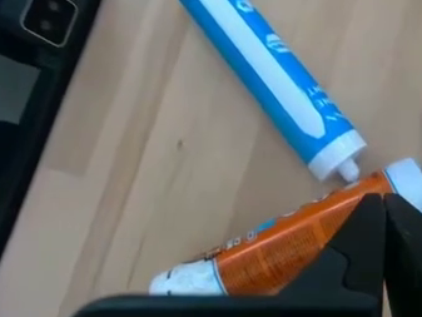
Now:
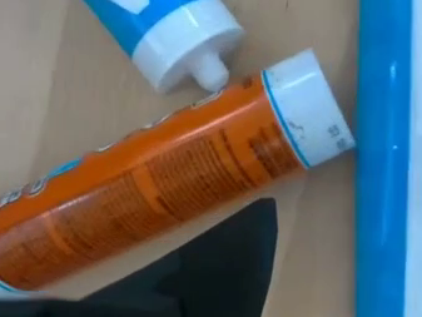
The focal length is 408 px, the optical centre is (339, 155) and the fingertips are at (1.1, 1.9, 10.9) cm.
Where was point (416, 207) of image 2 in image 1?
out of view
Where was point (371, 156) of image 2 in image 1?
out of view
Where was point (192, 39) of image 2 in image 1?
[345, 153]
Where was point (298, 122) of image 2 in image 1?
[407, 197]
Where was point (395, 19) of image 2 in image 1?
out of view
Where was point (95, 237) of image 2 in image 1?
[286, 266]
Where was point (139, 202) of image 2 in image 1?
[314, 243]
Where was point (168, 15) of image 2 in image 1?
[333, 140]
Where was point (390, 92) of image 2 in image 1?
out of view
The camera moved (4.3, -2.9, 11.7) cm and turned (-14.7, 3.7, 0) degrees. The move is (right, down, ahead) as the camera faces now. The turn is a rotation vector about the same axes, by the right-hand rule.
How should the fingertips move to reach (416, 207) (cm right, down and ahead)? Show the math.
Same point in image 1: out of view, so can't triangulate
Depth by eye ≈ 16.8 cm
Right of the camera = (x - centre x) * depth / focal length = (416 - 339) * 16.8 / 408 = 3.2 cm
Down from the camera = (y - centre y) * depth / focal length = (207 - 155) * 16.8 / 408 = 2.1 cm
Offset = (right, down, depth) - fingertips = (3.2, 2.1, 16.8) - (1.1, 1.9, 10.9) = (2.1, 0.2, 5.9) cm
If I closed now, would that point be between the fingertips? no
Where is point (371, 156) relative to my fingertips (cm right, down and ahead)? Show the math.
Same point in image 1: out of view, so can't triangulate
Depth by eye ≈ 17.3 cm
Right of the camera = (x - centre x) * depth / focal length = (371 - 339) * 17.3 / 408 = 1.4 cm
Down from the camera = (y - centre y) * depth / focal length = (156 - 155) * 17.3 / 408 = 0.0 cm
Offset = (right, down, depth) - fingertips = (1.4, 0.0, 17.3) - (1.1, 1.9, 10.9) = (0.3, -1.9, 6.4) cm
If I closed now, would that point be between the fingertips? no
